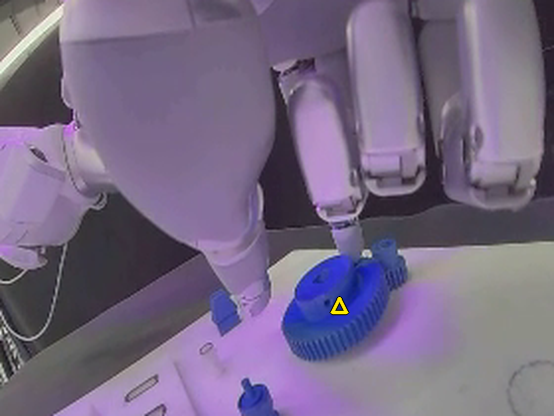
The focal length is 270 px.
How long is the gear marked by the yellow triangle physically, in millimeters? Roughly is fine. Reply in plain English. The length of the gear marked by the yellow triangle is about 58 millimeters.
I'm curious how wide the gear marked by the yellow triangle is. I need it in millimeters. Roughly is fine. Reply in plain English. To fit around the gear marked by the yellow triangle, the fingers should spread 42 millimeters.
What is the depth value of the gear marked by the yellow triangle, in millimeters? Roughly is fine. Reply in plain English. The image puts the gear marked by the yellow triangle at a depth of 127 millimeters.
